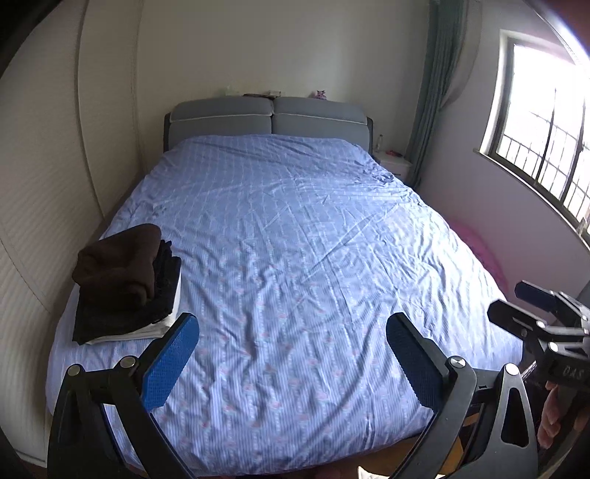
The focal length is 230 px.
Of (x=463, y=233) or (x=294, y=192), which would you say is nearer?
(x=294, y=192)

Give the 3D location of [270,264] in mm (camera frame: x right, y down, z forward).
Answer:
(-73, 40, 693)

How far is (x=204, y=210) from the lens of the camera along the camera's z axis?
88.3 cm

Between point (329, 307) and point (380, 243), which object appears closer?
point (329, 307)

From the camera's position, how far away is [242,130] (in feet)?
5.407

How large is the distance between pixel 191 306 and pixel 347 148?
157.8 cm

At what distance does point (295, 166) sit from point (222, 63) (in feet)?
4.564

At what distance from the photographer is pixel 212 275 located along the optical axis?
641 mm

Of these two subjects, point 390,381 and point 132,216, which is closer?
point 390,381

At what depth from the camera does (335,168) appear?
137.6 cm

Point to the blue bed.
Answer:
[302, 258]

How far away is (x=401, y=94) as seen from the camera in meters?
1.837

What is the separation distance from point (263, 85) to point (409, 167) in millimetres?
1691

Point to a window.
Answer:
(545, 147)

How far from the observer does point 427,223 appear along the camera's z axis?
101.7 cm

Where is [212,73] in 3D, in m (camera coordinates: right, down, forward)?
(-0.751, -1.640, 1.541)

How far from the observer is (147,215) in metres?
0.846

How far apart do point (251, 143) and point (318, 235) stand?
1.053m

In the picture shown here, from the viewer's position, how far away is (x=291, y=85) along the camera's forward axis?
1743 millimetres
